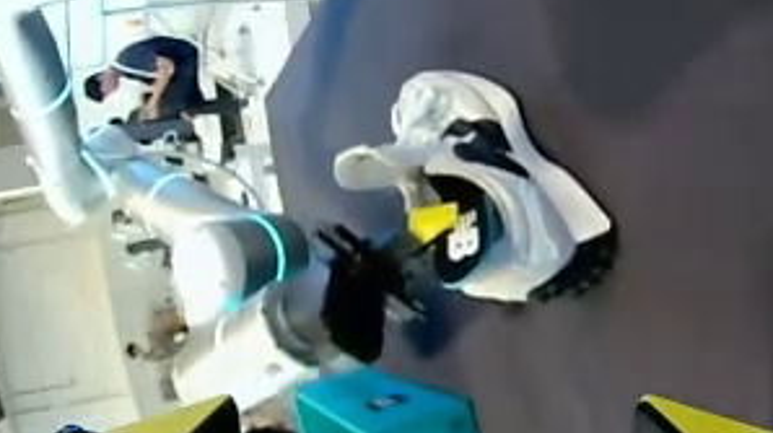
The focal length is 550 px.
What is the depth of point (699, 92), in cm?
33.9
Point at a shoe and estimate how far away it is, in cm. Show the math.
Position in the image: (483, 200)
Endpoints: (429, 255), (536, 146)
Apparent size = √((536 − 429)² + (255 − 146)²) = 153 px
True size ≈ 13.4 cm
Distance = focal length × true size / apparent size = 550 × 13.4 / 153 = 48.2 cm
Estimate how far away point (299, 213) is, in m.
1.146
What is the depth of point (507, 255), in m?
0.418
